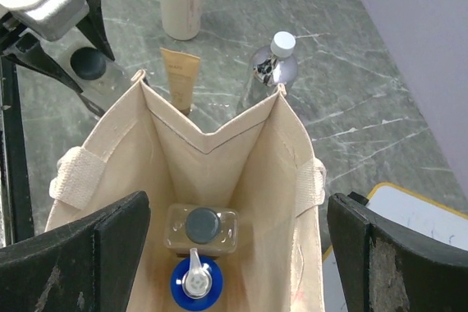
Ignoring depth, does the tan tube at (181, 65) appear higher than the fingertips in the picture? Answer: yes
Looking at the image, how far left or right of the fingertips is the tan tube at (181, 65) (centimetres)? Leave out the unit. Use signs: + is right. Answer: -9.2
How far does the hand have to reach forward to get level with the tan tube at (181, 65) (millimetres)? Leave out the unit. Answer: 297
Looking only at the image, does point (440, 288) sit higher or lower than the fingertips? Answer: lower
